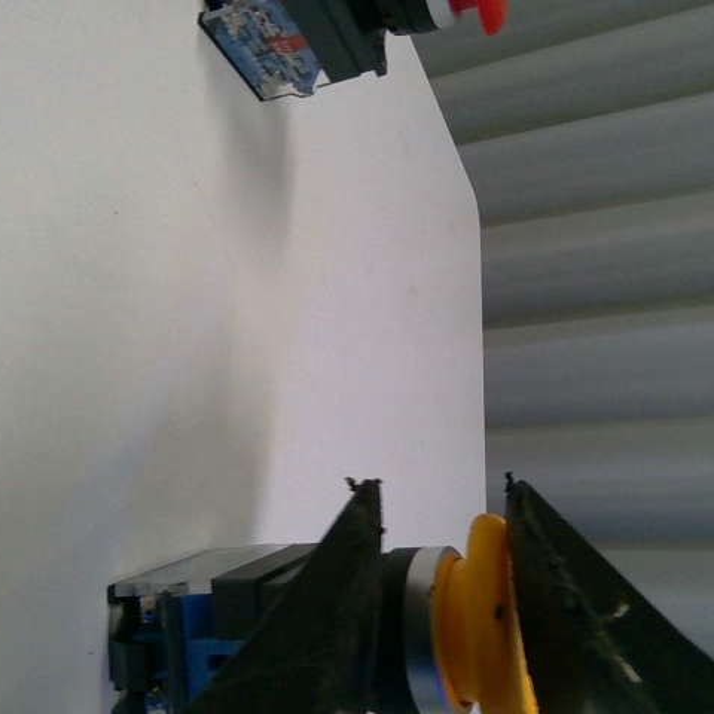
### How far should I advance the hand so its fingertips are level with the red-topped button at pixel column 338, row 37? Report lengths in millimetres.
103 millimetres

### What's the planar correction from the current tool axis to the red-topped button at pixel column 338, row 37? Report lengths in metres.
left 0.020 metres, up 0.066 metres

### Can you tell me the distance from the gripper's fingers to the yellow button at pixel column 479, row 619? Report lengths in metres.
0.022 metres

